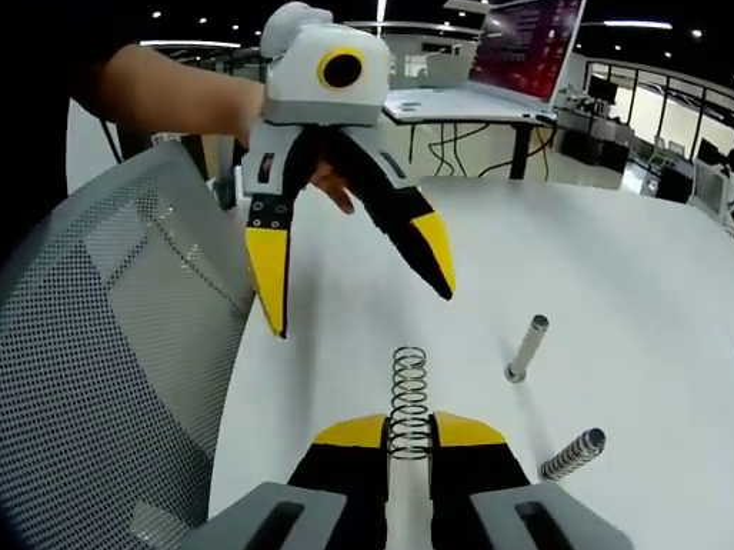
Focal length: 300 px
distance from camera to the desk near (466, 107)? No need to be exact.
38 cm

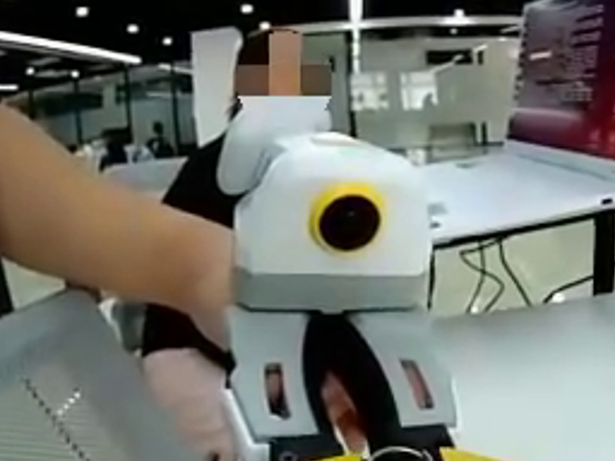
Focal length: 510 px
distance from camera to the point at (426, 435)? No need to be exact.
16 cm

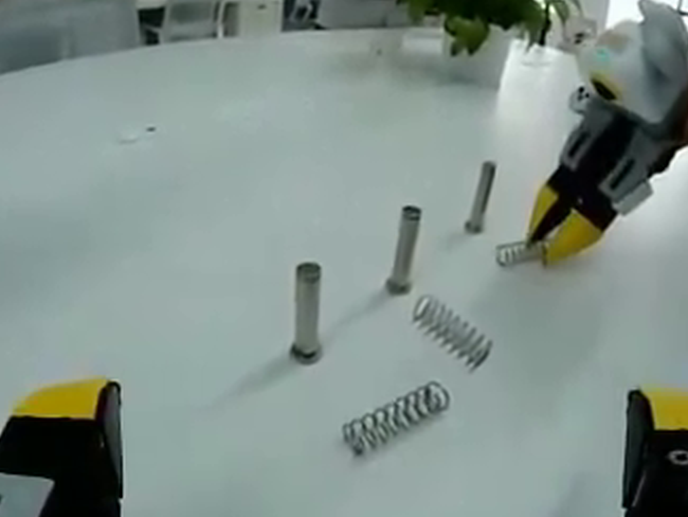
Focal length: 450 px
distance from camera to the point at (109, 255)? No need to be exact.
29 cm

